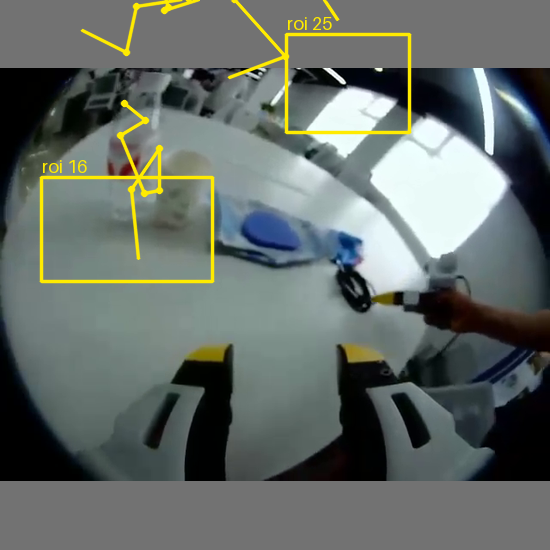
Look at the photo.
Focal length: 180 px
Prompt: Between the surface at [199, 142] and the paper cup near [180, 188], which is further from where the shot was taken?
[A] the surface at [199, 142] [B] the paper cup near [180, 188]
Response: [A]

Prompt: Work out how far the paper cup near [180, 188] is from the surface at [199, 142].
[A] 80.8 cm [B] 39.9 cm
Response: [B]

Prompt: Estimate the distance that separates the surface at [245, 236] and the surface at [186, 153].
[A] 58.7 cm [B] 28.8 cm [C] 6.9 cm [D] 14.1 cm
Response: [D]

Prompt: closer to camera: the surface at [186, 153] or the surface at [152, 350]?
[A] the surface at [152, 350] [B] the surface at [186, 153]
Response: [A]

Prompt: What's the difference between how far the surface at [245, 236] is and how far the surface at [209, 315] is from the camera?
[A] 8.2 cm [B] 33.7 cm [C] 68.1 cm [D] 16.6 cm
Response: [A]

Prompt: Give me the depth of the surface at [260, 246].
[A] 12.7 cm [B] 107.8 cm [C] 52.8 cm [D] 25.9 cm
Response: [D]

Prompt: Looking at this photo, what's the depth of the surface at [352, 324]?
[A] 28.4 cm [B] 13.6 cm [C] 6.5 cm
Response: [A]

